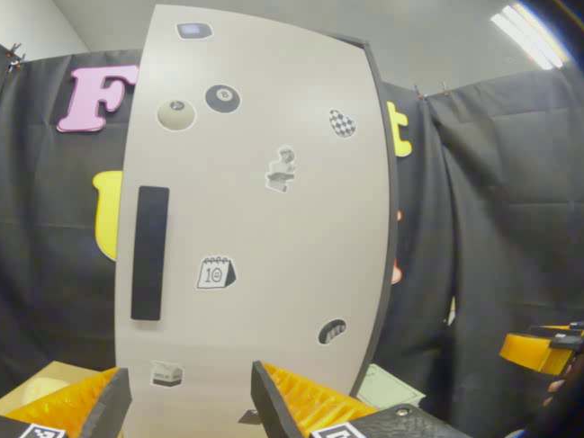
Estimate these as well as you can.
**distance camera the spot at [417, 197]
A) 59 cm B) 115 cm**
B

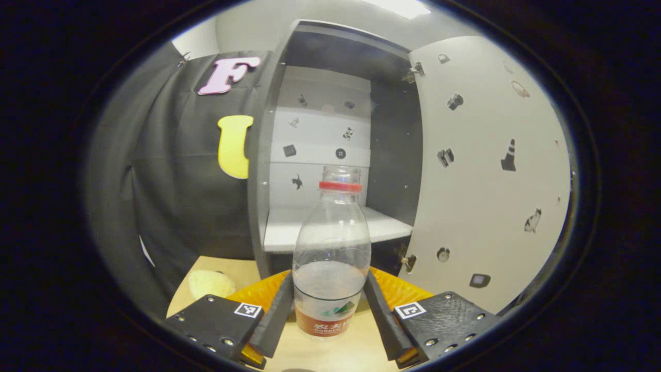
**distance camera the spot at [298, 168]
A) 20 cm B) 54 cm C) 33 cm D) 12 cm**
B

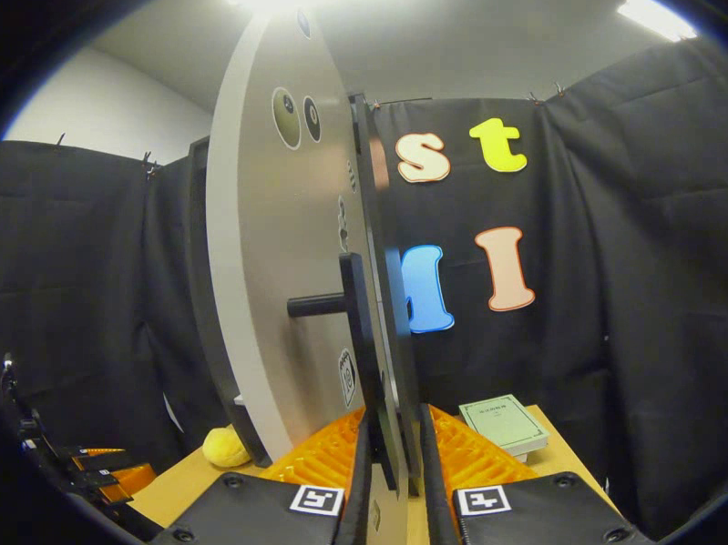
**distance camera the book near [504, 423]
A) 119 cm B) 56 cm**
B

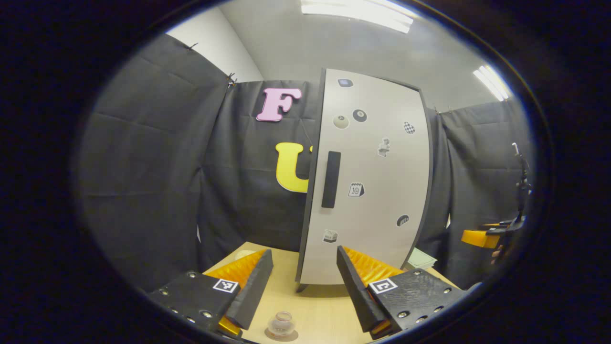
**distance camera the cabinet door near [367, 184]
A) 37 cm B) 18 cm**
A

